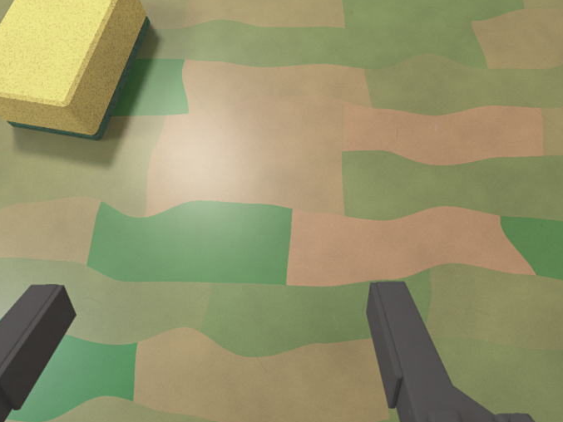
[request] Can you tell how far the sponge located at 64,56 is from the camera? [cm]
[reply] 21.5 cm.
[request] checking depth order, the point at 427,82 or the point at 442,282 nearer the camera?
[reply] The point at 442,282.
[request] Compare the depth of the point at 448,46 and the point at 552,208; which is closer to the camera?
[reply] The point at 552,208.
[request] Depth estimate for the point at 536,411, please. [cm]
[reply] 17.9 cm.
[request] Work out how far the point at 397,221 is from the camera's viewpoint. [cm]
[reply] 21.3 cm.
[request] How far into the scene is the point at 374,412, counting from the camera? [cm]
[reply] 18.3 cm.
